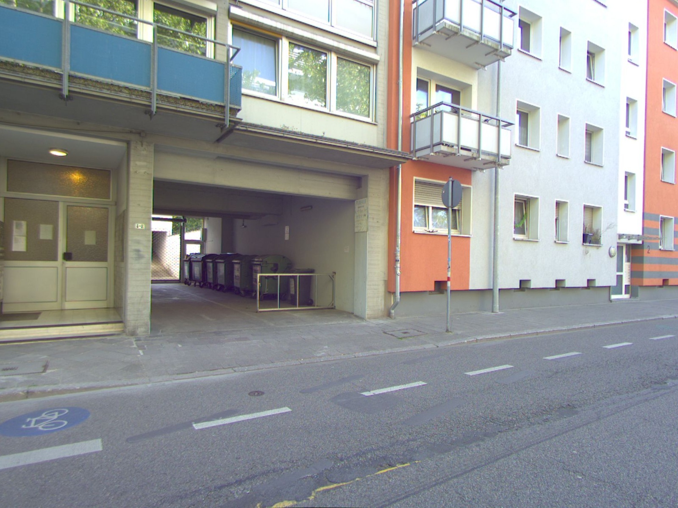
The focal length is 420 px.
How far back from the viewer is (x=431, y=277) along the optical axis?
11042 millimetres

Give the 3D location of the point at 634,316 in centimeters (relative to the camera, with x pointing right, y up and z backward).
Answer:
(833, -170, -1215)

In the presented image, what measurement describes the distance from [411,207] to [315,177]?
2774 mm

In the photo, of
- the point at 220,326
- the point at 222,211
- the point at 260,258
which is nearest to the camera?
the point at 220,326

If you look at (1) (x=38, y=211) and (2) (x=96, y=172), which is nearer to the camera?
(1) (x=38, y=211)

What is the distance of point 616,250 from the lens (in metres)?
17.5

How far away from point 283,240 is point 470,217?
608cm

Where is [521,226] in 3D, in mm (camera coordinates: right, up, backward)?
(5898, 864, -13769)

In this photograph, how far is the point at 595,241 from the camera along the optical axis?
50.6ft

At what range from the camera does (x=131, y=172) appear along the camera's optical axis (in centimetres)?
726

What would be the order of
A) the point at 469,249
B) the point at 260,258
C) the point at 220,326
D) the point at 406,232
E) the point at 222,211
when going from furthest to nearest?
the point at 222,211, the point at 260,258, the point at 469,249, the point at 406,232, the point at 220,326

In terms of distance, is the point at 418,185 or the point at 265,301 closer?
the point at 418,185

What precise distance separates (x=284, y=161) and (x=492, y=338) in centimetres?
559

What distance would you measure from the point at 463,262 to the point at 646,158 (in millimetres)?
11395

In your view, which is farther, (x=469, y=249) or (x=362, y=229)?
(x=469, y=249)

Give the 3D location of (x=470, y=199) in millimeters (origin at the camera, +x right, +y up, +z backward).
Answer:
(3682, 1474, -11863)

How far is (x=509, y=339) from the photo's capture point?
27.8ft

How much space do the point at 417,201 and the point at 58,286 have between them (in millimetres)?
8716

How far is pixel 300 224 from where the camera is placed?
1322 cm

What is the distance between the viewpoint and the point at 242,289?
1492 cm

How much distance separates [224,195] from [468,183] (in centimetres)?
750

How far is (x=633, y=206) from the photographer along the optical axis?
17093 mm

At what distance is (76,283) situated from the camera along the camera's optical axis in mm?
8938
